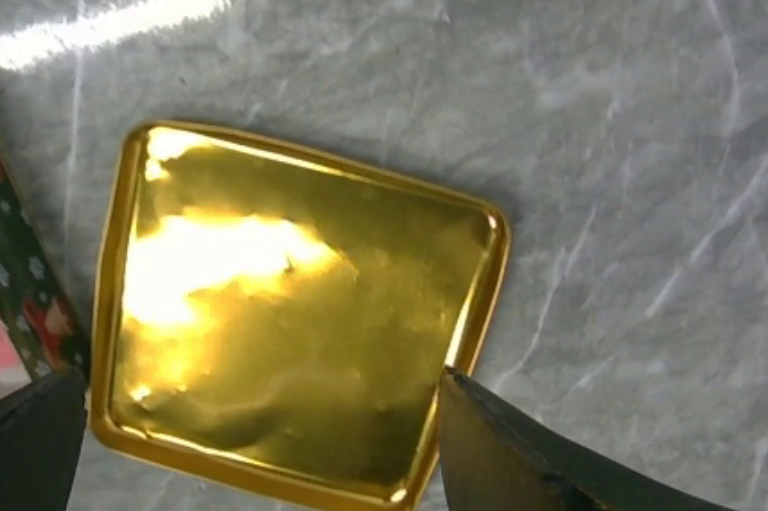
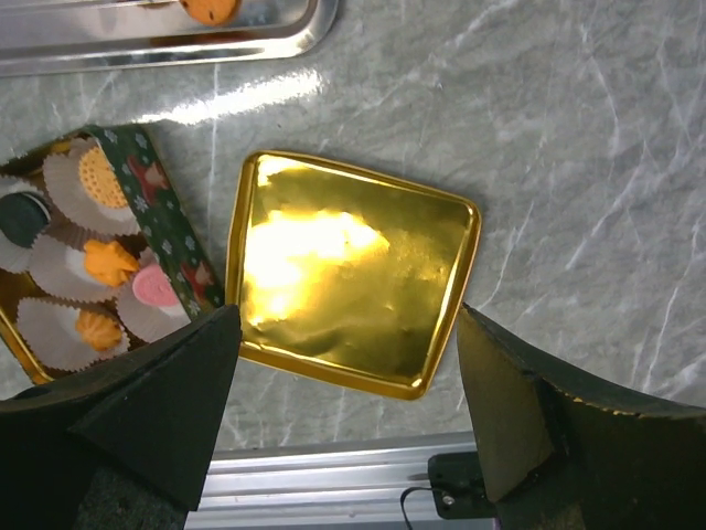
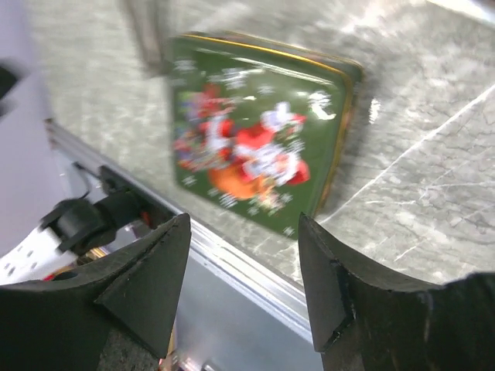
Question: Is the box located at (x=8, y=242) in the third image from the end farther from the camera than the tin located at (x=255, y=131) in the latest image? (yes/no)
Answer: yes

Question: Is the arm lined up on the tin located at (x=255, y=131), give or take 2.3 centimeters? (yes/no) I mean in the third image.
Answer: no

